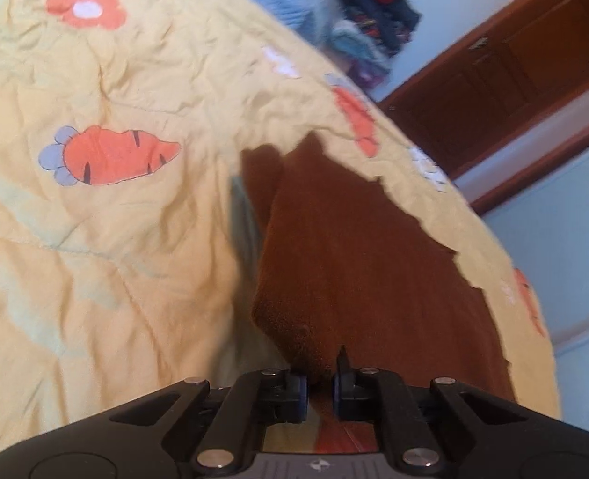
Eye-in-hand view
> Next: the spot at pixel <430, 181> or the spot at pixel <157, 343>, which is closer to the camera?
spot at pixel <157, 343>
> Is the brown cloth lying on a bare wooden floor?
No, it is on a yellow patterned bed cover.
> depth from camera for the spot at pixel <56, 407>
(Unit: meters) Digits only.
0.113
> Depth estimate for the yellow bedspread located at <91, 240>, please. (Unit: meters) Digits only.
0.163
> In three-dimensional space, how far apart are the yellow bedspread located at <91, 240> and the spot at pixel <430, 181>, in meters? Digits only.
0.537
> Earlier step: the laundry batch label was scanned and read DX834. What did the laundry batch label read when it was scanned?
The laundry batch label read DX834.
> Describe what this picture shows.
A black gripper is at a piece of brown fabric on a yellow bed cover printed with carrots and flowers, with a pile of clothes and a brown wooden door in the background.
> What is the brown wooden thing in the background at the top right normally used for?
It looks like a door, which is used to open or close off an entrance.
